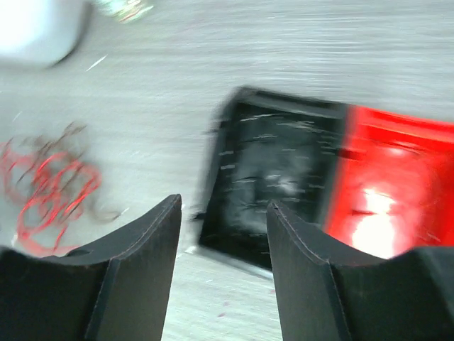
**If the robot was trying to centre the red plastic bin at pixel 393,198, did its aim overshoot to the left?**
yes

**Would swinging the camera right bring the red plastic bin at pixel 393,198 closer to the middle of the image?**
yes

